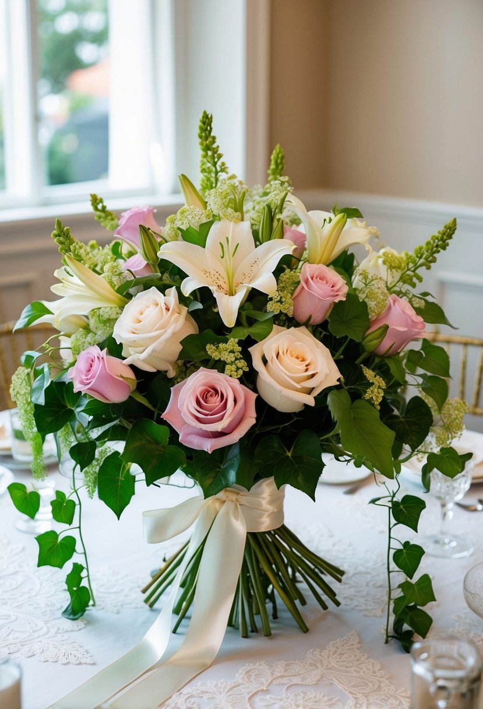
The breadth of the floral bouquet located at (235, 389) is about 42cm.
The real width of the white lily located at (228, 265) is roughly 12cm.
From the image, the width of the pink rose located at (210, 410) is estimated at 8cm.
Relative to the camera, the pink rose located at (210, 410) sits at a depth of 111cm.
The depth of the white lily located at (228, 265) is 117cm.
Along its longest axis, the green stem bundle located at (256, 580) measures 21cm.
